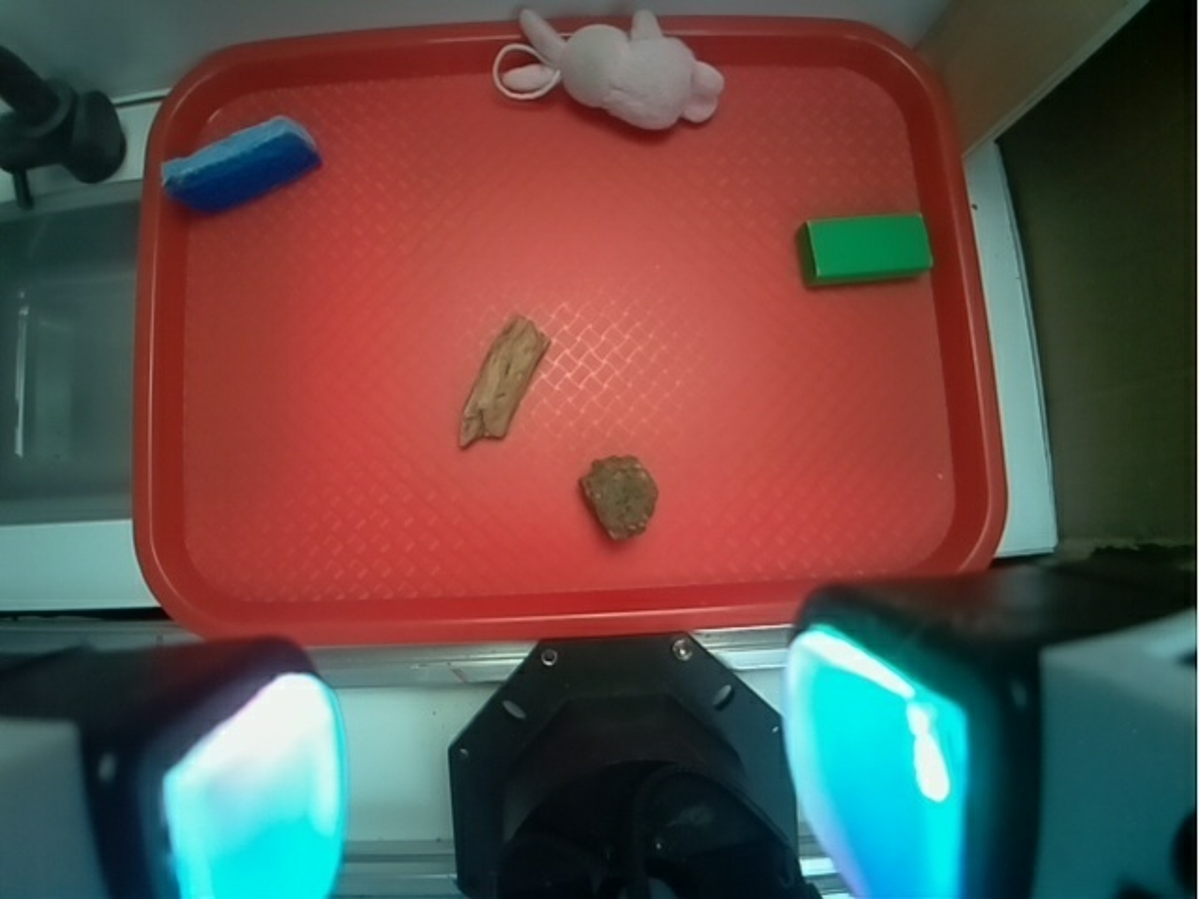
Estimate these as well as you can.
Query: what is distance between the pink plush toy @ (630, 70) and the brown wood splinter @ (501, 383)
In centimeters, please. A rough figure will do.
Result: 16 cm.
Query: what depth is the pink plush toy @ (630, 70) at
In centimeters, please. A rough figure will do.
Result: 28 cm.
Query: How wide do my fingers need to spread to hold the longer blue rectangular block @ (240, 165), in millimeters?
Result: 30 mm.
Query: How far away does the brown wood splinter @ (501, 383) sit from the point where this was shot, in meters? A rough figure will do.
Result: 0.29 m.
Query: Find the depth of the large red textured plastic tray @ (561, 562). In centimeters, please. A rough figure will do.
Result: 29 cm.
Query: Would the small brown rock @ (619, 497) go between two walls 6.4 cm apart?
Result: Yep.
